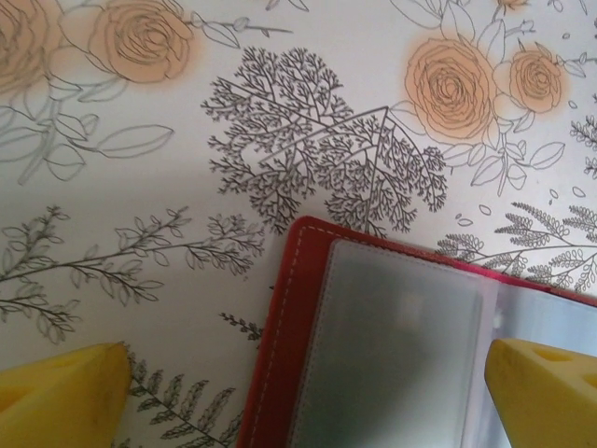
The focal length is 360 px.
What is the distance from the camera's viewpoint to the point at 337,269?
4.24 inches

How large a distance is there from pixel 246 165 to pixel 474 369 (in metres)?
0.101

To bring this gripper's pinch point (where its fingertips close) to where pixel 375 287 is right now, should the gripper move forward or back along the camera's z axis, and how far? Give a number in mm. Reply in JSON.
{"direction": "forward", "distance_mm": 19}

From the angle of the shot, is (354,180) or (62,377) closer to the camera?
(62,377)

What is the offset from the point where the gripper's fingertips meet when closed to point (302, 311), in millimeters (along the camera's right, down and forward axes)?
(-1, -8, 16)

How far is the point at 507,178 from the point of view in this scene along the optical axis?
5.41 inches

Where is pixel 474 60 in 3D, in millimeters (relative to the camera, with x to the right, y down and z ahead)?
(66, -63, 138)

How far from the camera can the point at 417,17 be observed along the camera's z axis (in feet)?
0.435

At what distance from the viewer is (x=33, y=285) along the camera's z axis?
0.305ft

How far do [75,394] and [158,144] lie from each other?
0.216 ft

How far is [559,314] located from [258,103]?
128 mm

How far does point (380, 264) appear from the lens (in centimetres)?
11.4

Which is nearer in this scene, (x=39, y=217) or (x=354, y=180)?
(x=39, y=217)

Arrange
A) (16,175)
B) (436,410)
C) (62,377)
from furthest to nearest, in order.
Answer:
1. (436,410)
2. (16,175)
3. (62,377)

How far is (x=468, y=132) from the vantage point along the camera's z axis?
134 mm

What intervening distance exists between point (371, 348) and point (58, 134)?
0.110 m

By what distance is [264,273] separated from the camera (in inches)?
4.30

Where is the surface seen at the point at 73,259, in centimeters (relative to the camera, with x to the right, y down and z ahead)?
(-6.1, 0.9, 9.6)

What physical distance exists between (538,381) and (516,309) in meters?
0.054

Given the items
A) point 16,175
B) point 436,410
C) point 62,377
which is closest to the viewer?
point 62,377

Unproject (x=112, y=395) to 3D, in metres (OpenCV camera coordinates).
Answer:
(-0.046, 0.041, 0.087)

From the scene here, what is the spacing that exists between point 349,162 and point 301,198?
2.1 cm

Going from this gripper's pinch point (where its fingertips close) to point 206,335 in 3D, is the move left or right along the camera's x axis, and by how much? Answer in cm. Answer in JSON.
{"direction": "left", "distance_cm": 2.9}

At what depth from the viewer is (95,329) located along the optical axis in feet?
0.314

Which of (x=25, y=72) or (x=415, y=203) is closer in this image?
(x=25, y=72)

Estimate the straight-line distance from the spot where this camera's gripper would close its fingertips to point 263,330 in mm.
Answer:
19

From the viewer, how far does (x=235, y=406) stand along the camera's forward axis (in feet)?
0.340
